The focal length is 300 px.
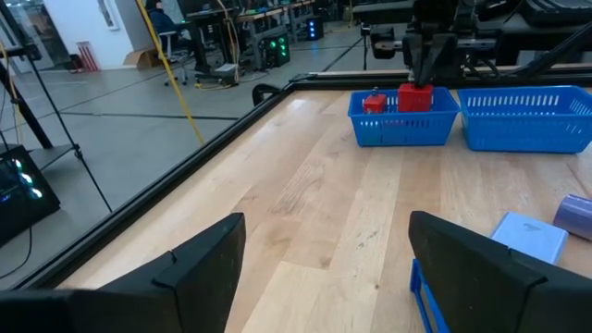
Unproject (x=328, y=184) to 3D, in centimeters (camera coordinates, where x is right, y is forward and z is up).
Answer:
(3.9, 38.7, -1.9)

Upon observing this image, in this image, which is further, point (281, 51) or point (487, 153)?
point (281, 51)

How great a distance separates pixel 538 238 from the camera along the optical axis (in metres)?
0.233

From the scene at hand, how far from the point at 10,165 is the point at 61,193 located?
381 millimetres

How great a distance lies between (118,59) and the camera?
19.321 ft

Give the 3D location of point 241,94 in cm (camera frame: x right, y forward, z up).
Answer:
(-71.1, 375.6, 94.0)

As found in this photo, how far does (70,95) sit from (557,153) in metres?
5.876

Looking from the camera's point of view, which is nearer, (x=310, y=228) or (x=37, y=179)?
(x=310, y=228)

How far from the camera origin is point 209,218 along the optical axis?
0.357 m

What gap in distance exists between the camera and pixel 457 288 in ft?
0.261

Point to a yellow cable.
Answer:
(167, 68)

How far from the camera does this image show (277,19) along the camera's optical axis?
5.172 metres

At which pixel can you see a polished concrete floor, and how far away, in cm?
[121, 110], 383.6 cm

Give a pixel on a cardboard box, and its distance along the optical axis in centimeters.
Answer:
(143, 56), 580.8 centimeters

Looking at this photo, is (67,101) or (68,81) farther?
(68,81)

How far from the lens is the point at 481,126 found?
0.382 metres

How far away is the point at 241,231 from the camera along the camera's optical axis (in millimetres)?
101

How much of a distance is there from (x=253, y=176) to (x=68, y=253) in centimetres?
22.8

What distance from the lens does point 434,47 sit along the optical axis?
0.423 m

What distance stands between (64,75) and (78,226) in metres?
5.568
